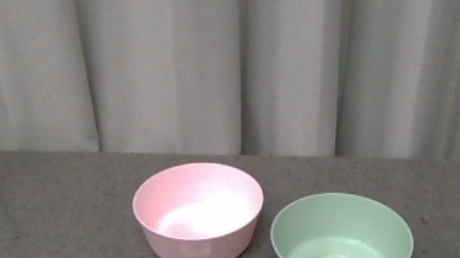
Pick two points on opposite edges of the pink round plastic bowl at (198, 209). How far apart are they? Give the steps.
Actual size ≈ 11.9 cm
Edges: (147, 240), (259, 184)
Apparent size = √((259 - 147)² + (240 - 184)²) = 125 px
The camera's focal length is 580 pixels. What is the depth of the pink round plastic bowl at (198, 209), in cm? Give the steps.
Distance from the camera = focal length · actual size / apparent size = 580 · 11.9 / 125 = 55.2 cm
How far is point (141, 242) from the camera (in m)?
0.55
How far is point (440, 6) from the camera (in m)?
0.61
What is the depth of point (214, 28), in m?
0.61
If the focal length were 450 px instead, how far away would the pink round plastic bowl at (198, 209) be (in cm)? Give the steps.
Distance from the camera = focal length · actual size / apparent size = 450 · 11.9 / 125 = 42.8 cm
